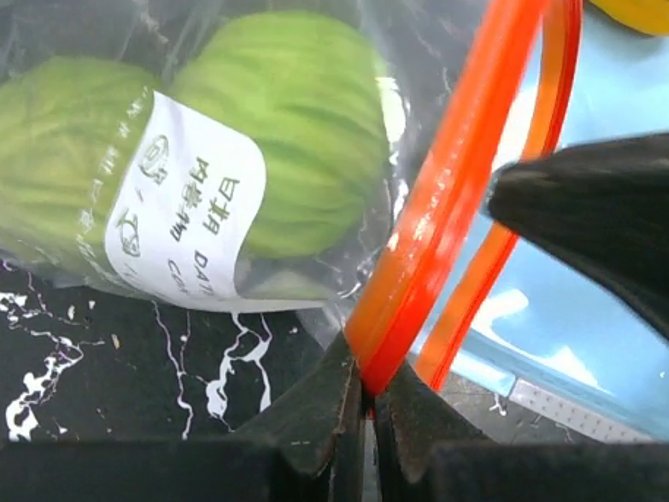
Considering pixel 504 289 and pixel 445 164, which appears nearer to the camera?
pixel 445 164

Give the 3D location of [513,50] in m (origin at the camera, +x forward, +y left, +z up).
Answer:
(0.099, -0.031, 0.035)

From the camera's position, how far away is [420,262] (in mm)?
101

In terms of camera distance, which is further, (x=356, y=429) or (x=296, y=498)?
(x=356, y=429)

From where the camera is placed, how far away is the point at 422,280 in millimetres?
101

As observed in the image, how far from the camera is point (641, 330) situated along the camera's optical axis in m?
0.32

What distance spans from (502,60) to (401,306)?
4.7 centimetres

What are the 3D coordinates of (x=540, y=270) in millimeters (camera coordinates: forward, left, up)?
(323, -119, -11)

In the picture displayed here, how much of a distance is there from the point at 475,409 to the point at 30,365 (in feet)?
0.82

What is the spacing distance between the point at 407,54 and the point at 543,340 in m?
0.18

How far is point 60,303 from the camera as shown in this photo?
32.3 centimetres

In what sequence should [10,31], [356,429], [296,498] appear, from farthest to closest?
[10,31] > [356,429] > [296,498]

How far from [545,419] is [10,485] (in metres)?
0.34

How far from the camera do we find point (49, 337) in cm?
32.3

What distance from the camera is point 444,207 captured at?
100 millimetres

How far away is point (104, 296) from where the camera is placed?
12.72 inches

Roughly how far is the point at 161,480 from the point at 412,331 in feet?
0.25

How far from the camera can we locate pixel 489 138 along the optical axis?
0.10m

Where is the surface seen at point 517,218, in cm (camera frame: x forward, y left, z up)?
(10.1, -3.3, 0.6)

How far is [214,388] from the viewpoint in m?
0.32

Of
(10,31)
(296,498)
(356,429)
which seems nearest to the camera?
(296,498)

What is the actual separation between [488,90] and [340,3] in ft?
0.83

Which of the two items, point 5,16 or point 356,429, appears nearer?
point 356,429
